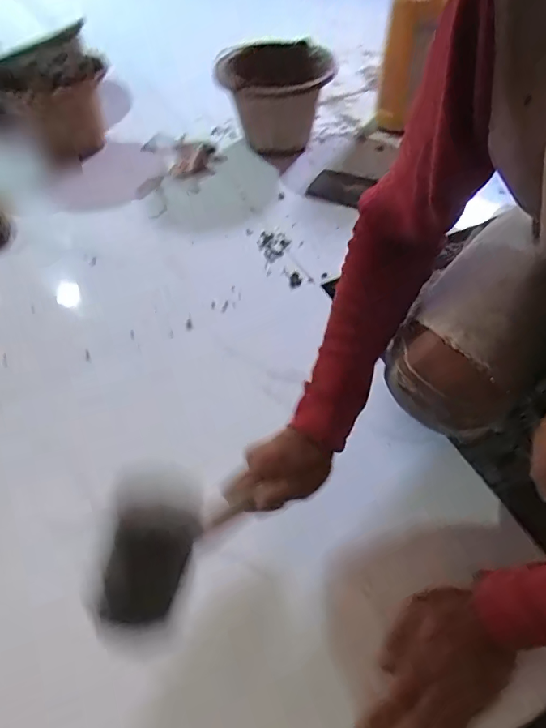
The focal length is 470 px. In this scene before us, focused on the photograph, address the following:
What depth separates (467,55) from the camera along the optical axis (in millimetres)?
261

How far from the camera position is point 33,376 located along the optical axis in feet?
2.206

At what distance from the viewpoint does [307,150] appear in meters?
1.055

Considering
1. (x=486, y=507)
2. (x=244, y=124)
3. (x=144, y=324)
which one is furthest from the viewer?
(x=244, y=124)

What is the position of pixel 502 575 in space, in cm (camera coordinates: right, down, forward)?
(21.6, 19.9, 43.7)

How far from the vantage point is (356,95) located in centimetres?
121.9

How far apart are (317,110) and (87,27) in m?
0.622

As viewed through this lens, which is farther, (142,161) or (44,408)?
(142,161)

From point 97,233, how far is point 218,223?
0.753 feet

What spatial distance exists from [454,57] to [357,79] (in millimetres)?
1168

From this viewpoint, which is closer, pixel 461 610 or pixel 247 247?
pixel 461 610

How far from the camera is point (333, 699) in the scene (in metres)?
0.486

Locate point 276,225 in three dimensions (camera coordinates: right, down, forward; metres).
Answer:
(0.007, -0.267, 0.899)

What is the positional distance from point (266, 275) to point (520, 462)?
1.580ft

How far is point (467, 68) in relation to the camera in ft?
0.876

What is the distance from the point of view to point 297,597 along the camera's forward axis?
543 mm

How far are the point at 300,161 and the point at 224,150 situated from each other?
191 millimetres

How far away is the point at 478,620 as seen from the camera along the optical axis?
0.416 metres

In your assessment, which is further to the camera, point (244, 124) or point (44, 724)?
point (244, 124)

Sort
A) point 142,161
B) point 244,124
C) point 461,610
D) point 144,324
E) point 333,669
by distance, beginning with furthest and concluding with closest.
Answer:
1. point 142,161
2. point 244,124
3. point 144,324
4. point 333,669
5. point 461,610

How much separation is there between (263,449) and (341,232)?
0.566 metres

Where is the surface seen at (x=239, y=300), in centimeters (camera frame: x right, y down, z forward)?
(-5.5, -10.5, 76.8)

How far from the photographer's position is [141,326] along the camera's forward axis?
0.740 m
